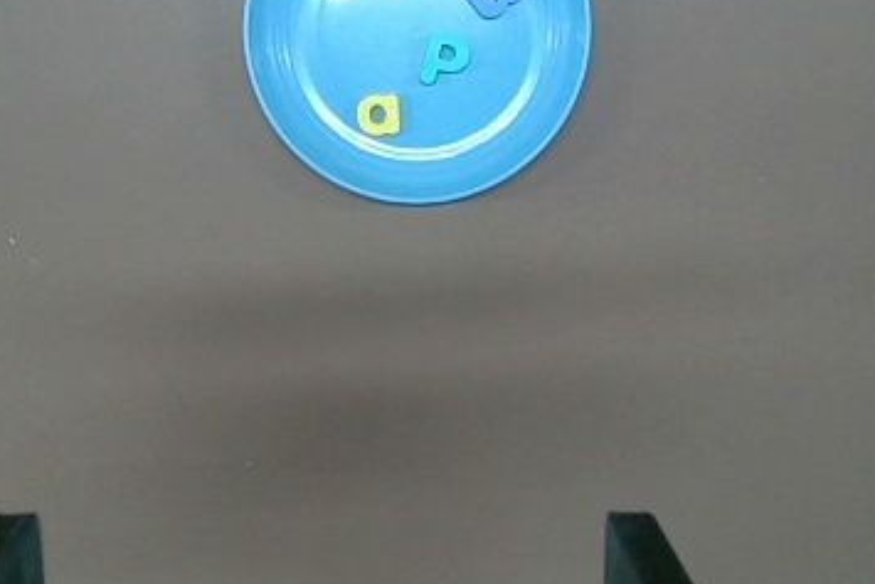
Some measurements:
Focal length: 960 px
### Please estimate how far the blue plate at (415, 13) lies ahead of the gripper tips along its pointing axis.
[A] 40.8 cm
[B] 19.4 cm
[C] 9.2 cm
[A]

### What translation, sideways and vertical only, points the jaws at the blue plate at (415, 13)?
[A] right: 2.6 cm / down: 12.0 cm
[B] right: 2.6 cm / up: 12.0 cm
[C] left: 2.6 cm / up: 12.0 cm
[D] left: 2.6 cm / down: 12.0 cm
[B]

